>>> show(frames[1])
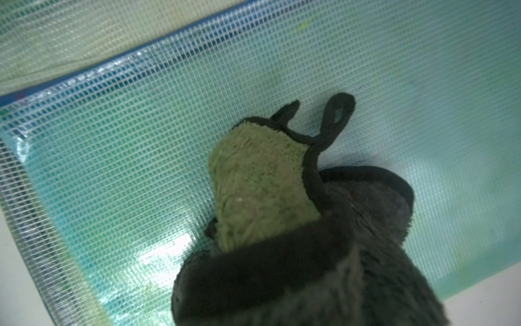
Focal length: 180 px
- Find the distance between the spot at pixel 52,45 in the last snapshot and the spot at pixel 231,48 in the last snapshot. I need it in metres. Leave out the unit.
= 0.104
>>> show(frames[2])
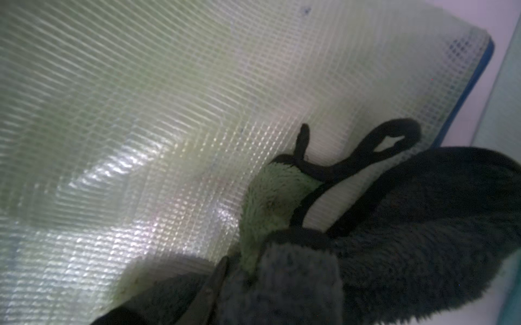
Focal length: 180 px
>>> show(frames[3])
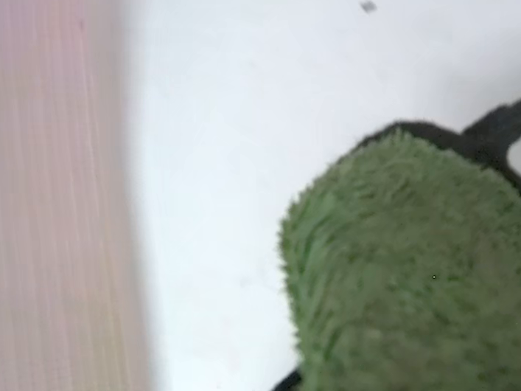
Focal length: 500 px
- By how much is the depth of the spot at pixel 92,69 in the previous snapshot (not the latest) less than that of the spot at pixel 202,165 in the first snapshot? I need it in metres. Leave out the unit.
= 0.043
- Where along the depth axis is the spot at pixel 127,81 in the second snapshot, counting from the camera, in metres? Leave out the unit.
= 0.083
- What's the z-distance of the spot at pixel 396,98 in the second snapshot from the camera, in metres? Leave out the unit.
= 0.102
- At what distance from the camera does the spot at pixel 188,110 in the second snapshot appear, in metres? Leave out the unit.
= 0.088
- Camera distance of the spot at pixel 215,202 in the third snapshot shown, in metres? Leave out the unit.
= 0.200
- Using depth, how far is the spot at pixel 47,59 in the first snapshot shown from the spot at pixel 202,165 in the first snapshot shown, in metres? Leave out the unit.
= 0.105
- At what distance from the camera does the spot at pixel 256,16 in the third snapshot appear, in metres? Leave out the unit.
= 0.208
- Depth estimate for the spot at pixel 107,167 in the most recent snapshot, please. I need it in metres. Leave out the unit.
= 0.219
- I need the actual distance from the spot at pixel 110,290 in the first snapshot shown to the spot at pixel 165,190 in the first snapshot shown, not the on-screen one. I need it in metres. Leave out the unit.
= 0.079
